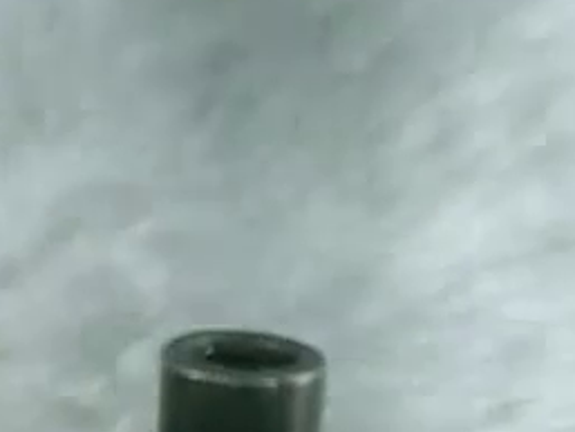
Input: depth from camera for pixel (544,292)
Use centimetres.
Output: Approximately 20.7 cm.
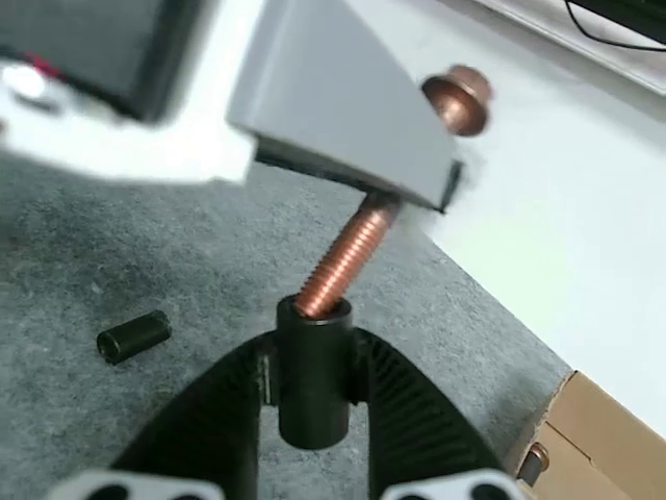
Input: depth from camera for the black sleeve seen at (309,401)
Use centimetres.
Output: Approximately 11.3 cm.
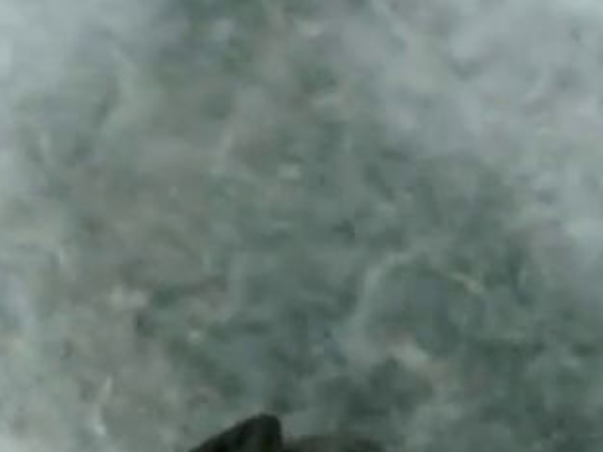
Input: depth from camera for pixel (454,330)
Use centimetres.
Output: Approximately 12.4 cm.
